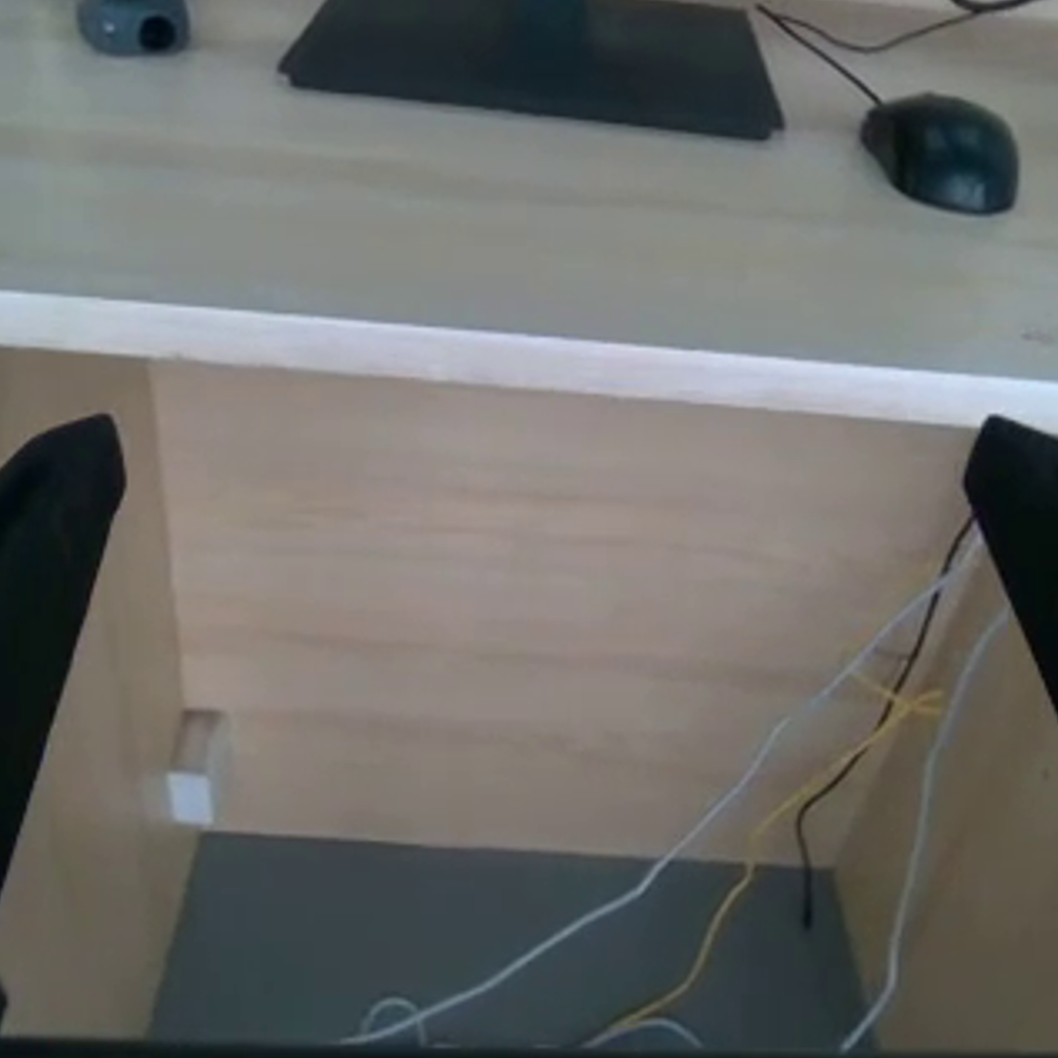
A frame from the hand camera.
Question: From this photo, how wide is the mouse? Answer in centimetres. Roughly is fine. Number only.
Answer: 6

